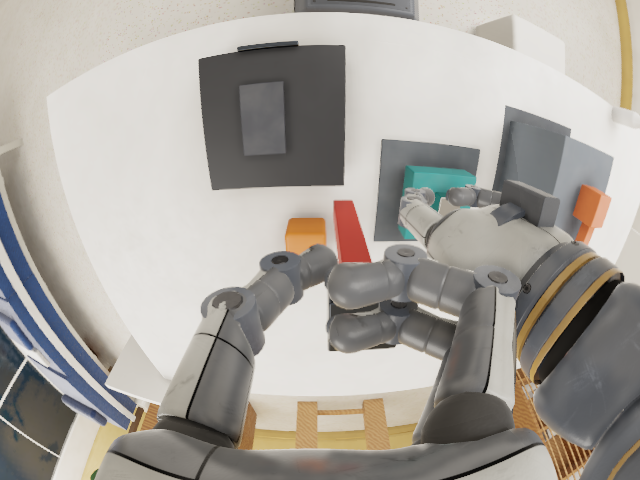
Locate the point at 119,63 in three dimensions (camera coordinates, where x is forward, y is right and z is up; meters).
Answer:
(0.302, -0.386, 0.340)

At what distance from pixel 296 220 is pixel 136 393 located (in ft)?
3.405

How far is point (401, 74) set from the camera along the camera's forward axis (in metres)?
0.345

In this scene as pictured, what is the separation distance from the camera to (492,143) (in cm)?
39.5

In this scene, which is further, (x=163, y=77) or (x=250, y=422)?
(x=250, y=422)

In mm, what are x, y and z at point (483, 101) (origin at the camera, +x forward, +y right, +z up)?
(356, 300, 254)

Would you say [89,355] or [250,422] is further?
[250,422]

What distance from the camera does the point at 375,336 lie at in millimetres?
90

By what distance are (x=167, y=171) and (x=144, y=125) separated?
0.106 meters

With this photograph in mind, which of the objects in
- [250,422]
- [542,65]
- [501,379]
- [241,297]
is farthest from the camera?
[250,422]

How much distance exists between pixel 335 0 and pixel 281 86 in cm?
72.6

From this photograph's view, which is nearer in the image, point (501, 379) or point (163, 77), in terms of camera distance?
point (501, 379)

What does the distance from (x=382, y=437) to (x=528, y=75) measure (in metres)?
2.903

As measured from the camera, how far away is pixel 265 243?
50.6 centimetres

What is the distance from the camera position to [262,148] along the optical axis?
0.328 meters

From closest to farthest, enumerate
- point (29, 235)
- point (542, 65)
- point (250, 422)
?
point (542, 65)
point (29, 235)
point (250, 422)

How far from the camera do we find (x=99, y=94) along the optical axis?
1.069 feet

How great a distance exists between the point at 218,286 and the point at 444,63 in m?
0.653

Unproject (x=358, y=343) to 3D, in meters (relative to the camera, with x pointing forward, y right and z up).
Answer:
(0.088, 0.014, -0.038)

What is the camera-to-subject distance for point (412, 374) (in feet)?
2.564

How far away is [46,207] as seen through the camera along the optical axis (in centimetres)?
123.6

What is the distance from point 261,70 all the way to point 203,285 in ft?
1.577

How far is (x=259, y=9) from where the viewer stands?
0.801m
